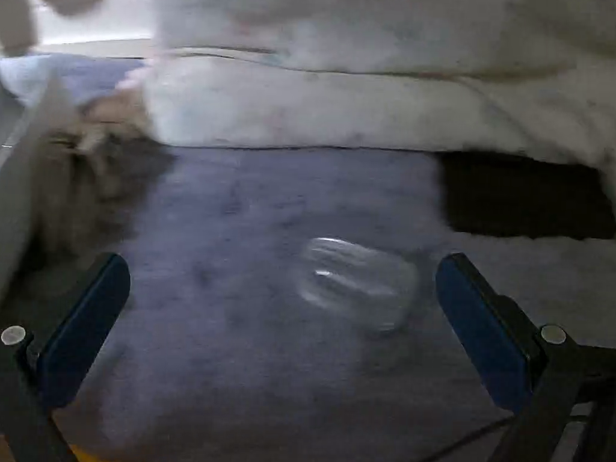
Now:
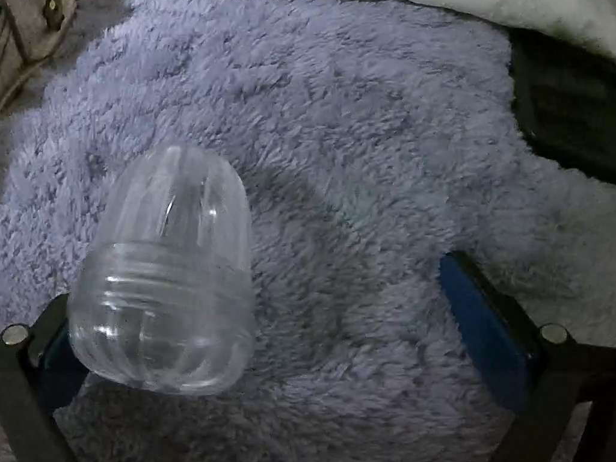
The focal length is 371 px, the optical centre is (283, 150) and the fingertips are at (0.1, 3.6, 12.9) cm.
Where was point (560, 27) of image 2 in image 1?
[469, 145]
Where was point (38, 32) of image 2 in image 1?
[105, 177]
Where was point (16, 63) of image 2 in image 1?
[93, 202]
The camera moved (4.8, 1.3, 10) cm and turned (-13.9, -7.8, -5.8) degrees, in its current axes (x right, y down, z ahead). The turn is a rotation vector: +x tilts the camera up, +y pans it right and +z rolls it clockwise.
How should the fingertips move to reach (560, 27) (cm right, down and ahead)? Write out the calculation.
Same point in image 1: (469, 145)
Lens distortion: too large to triangulate
Estimated depth ≈ 13.7 cm
Right of the camera ≈ 13.7 cm
Down from the camera ≈ -6.1 cm
From the fingertips = (right, down, depth) - fingertips = (13.7, -6.1, 13.7) - (0.1, 3.6, 12.9) = (13.6, -9.7, 0.8) cm
Would closing now pinch that exact spot? no
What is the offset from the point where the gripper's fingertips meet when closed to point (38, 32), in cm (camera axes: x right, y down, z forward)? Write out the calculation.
Same point in image 1: (105, 177)
Lens distortion: too large to triangulate
Estimated depth ≈ 17.9 cm
Right of the camera ≈ -14.7 cm
Down from the camera ≈ -7.1 cm
From the fingertips = (right, down, depth) - fingertips = (-14.7, -7.1, 17.9) - (0.1, 3.6, 12.9) = (-14.8, -10.7, 5.0) cm
Would closing now pinch that exact spot? no
